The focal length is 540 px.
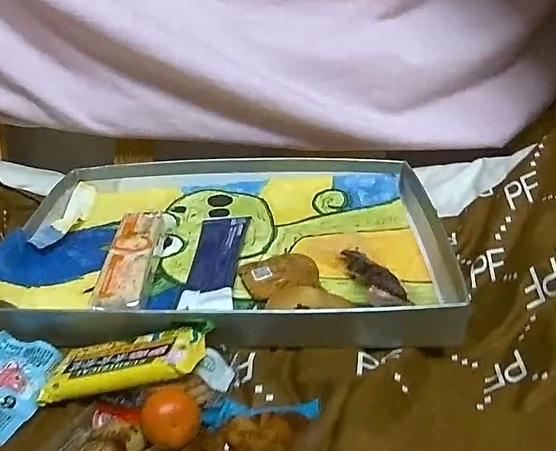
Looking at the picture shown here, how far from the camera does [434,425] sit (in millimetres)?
291

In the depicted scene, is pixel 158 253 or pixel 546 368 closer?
pixel 546 368

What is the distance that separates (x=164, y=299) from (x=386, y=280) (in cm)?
16.7

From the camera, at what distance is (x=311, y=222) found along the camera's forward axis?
506 millimetres

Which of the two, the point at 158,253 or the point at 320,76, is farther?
the point at 320,76

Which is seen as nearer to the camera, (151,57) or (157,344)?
(157,344)

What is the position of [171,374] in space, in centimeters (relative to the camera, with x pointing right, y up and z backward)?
(-5.9, -8.3, -29.3)

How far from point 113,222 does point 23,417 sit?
0.863 feet

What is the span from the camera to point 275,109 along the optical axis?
0.56 m

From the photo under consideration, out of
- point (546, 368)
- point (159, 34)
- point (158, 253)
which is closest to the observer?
point (546, 368)

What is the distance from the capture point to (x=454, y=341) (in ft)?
1.15

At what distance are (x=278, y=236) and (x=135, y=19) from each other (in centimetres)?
27.3

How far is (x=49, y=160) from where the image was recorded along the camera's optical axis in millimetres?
619

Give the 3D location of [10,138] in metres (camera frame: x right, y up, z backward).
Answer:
(-0.320, 0.118, -0.608)

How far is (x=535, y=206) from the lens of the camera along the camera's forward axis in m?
0.41

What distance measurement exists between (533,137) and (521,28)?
12.8cm

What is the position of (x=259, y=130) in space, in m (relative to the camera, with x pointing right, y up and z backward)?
(-0.019, 0.102, -0.577)

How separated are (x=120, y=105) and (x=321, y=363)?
1.210ft

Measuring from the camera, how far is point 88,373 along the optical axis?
11.97 inches

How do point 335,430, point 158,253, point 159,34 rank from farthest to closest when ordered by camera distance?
point 159,34 > point 158,253 > point 335,430

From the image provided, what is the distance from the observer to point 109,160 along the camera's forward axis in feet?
2.03

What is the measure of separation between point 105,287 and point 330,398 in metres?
0.18

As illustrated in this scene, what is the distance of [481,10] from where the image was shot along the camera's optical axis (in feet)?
1.89
